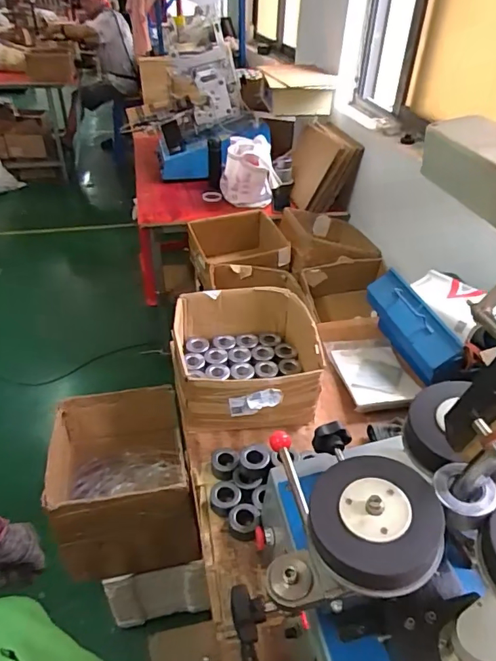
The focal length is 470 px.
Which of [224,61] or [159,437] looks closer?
[159,437]

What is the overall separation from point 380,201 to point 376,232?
0.133 meters

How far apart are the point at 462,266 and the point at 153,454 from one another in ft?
4.581

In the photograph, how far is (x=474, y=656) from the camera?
0.452m

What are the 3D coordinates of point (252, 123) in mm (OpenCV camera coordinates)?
(22, -933, 2187)

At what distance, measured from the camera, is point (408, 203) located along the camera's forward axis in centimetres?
186.0

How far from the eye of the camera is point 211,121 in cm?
216.4

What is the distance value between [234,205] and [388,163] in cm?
62.9

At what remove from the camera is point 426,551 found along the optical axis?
17.05 inches

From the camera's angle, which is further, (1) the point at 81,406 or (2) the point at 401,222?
(2) the point at 401,222

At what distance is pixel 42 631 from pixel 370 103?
210.6cm

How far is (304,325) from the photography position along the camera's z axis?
124.1cm

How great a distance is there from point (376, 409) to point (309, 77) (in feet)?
5.312

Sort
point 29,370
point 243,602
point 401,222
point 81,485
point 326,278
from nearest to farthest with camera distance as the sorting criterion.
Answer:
point 243,602 < point 81,485 < point 326,278 < point 401,222 < point 29,370

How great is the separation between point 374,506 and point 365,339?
0.948 metres

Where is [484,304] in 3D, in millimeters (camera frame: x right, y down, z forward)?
(176, -19, 352)

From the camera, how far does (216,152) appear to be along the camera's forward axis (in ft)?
6.857

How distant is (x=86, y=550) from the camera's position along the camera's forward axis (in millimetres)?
1035

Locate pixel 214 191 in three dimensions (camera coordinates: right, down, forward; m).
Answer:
(-0.147, -0.611, 2.111)

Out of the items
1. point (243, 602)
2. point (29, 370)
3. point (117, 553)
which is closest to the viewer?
point (243, 602)

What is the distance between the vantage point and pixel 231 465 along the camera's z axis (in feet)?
3.182

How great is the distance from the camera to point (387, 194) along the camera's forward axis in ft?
6.192
